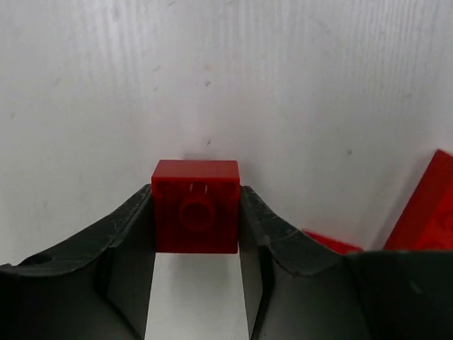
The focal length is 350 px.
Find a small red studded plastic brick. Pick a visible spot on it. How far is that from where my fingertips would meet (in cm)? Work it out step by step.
Where the fingertips would meet: pixel (196, 192), depth ≈ 14.9 cm
Small red studded plastic brick: pixel (194, 193), depth ≈ 12.7 cm
Forward = object depth - fingertip depth = 12.7 - 14.9 = -2.2 cm
Right of the fingertips ≈ 0.0 cm
Down from the fingertips ≈ -0.2 cm
Straight-line distance = √(forward² + right² + down²) = √((-2.2)² + 0.0² + (-0.2)²) = 2.2 cm
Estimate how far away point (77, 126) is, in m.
0.162
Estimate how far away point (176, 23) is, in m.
0.146
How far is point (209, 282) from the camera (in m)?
0.184
